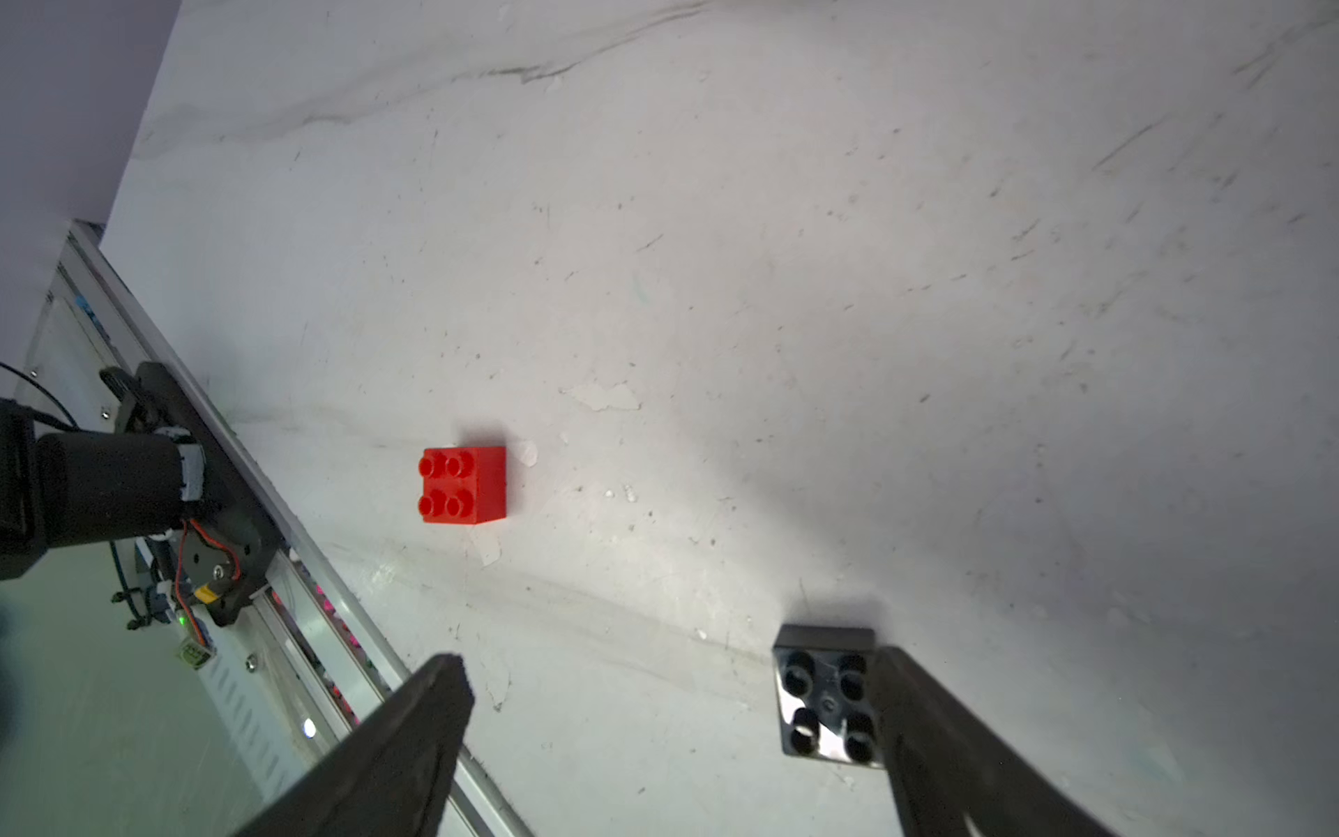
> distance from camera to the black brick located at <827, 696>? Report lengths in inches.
5.7 in
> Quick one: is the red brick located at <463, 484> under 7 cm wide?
Yep
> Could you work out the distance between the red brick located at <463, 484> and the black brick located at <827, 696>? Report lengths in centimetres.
16.0 cm
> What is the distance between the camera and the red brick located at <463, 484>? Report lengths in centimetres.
20.7 cm
